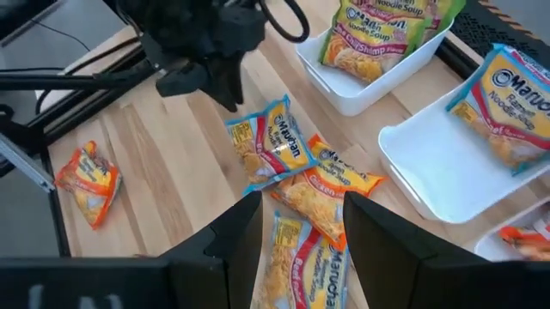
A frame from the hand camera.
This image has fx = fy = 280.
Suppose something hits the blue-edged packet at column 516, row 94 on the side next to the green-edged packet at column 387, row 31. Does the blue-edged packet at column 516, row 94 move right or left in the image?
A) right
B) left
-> A) right
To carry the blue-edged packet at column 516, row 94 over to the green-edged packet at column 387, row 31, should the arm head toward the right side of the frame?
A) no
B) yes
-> A) no
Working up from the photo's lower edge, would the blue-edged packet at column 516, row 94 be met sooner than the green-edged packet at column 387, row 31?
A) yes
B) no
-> A) yes
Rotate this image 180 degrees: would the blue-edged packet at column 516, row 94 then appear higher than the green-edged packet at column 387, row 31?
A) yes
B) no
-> A) yes
